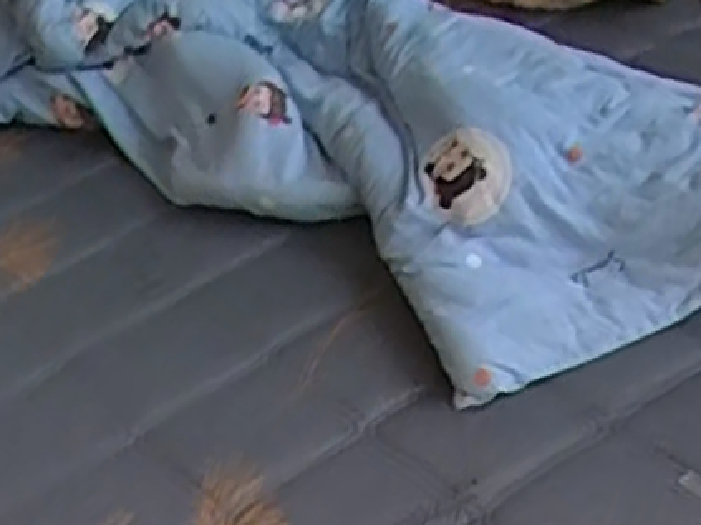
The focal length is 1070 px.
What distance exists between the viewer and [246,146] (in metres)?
1.482

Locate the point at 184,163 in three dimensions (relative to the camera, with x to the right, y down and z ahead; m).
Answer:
(-0.240, -0.144, 1.545)

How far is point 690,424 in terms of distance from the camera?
109.1 centimetres

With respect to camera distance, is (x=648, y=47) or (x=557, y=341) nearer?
(x=557, y=341)

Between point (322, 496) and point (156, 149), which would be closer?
point (322, 496)

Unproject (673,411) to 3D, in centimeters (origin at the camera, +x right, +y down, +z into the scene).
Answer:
(33.6, 15.5, 110.9)

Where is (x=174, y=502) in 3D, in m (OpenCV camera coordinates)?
(-0.181, 0.247, 1.097)

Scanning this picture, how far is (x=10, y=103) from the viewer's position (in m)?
1.708

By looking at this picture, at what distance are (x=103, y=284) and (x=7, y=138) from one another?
42.2 cm

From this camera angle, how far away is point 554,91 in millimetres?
1405

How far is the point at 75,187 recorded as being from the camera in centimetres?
161.6

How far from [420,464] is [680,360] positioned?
1.078ft

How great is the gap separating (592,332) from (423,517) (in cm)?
29.8

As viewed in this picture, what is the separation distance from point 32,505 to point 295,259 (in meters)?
0.459

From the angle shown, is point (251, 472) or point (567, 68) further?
point (567, 68)

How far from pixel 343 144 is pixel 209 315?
0.317 metres

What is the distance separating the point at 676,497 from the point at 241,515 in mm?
432

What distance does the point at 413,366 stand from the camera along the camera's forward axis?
3.946ft

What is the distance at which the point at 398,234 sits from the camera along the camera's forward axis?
1346 mm

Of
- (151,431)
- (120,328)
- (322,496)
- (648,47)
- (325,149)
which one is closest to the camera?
(322,496)

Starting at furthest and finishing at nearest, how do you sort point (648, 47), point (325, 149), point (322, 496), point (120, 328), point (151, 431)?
point (648, 47), point (325, 149), point (120, 328), point (151, 431), point (322, 496)

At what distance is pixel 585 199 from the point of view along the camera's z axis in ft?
4.284

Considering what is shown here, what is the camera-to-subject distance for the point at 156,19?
1.657 m
